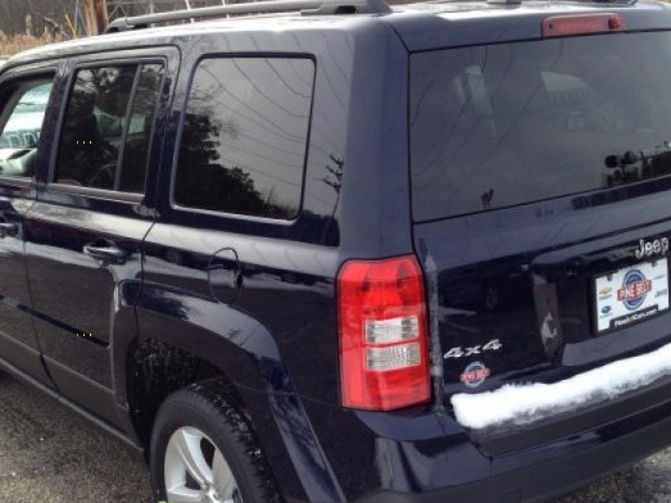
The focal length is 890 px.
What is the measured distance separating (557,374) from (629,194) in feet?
1.95

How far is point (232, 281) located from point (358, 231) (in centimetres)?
48

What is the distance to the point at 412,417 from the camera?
7.38ft

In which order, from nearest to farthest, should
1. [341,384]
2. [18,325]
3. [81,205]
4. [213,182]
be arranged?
[341,384]
[213,182]
[81,205]
[18,325]

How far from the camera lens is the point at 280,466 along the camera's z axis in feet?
8.03

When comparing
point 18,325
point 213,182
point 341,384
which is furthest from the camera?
point 18,325

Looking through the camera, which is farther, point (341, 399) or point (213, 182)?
point (213, 182)

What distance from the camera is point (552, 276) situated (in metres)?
2.43

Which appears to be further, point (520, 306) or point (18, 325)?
point (18, 325)

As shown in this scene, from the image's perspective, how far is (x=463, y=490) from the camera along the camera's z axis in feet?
7.37

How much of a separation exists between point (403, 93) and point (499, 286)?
1.84ft

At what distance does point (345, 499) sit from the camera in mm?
2312

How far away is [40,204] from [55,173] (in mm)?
145

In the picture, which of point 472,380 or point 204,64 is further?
point 204,64

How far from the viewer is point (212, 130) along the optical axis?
275cm

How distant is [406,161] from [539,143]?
45cm

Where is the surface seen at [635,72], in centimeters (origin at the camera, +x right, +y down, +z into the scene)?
(94, -56, 280)

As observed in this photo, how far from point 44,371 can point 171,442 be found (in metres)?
1.11

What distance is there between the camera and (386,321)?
87.4 inches

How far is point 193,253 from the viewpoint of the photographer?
2677 millimetres

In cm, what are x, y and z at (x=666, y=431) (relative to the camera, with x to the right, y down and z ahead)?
(98, 53, 263)

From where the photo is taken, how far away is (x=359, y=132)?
7.44 ft

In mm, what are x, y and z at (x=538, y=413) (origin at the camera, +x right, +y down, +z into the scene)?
(537, 430, 2356)
